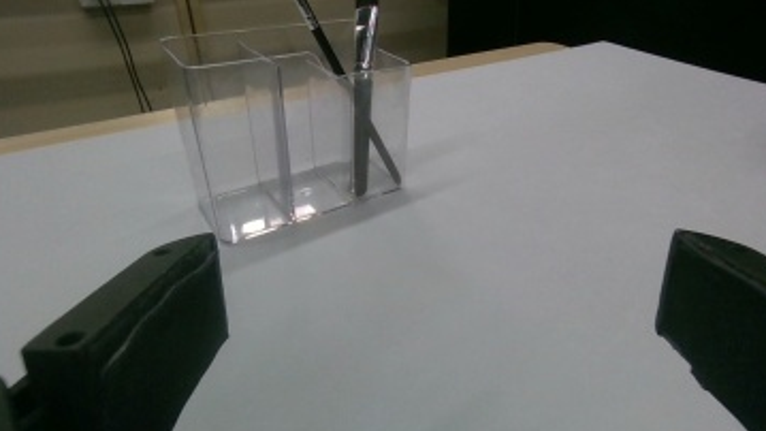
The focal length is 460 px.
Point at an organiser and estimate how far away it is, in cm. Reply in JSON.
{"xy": [269, 118], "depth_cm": 23.7}
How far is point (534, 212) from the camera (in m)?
0.302
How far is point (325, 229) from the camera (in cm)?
28.0
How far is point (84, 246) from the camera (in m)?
0.258
